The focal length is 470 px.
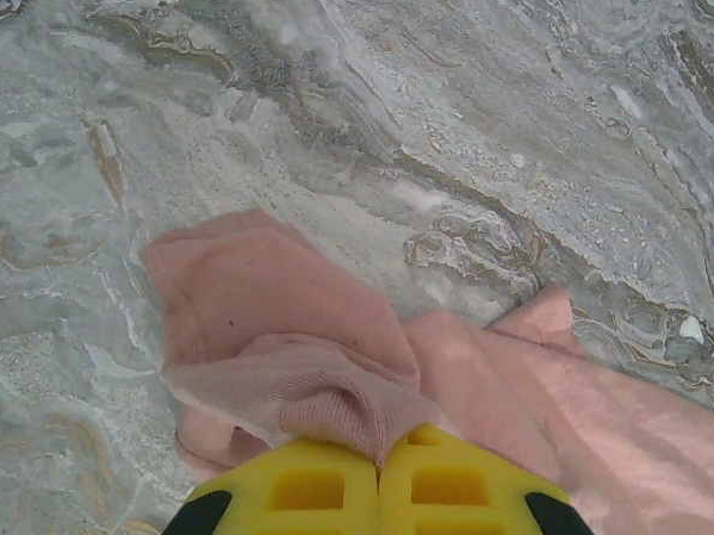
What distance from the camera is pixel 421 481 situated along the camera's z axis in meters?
0.070

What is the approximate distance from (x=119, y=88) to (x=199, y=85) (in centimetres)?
4.5

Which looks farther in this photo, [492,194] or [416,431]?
[492,194]

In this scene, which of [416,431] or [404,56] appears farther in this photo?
[404,56]

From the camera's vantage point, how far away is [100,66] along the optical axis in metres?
0.277

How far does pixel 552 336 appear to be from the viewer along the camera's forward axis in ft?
0.983

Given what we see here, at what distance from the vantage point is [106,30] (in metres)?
0.282

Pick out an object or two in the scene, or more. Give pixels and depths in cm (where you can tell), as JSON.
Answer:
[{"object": "soft salmon-pink cloth t-shirt", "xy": [296, 338]}, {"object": "marble", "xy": [484, 125], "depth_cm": 32.4}]

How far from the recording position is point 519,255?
0.313 metres

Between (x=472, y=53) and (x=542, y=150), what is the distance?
8.7 centimetres

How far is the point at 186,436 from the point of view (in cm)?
24.2

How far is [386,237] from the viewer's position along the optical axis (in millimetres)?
296

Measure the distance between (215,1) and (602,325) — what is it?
335 mm

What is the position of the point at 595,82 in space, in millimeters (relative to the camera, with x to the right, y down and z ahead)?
(183, -142, 351)

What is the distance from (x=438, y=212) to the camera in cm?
30.6

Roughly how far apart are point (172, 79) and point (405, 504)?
0.292 metres

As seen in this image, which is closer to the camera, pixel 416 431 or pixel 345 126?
pixel 416 431

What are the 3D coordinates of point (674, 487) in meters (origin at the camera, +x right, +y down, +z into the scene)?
(0.209, 0.145, 0.298)
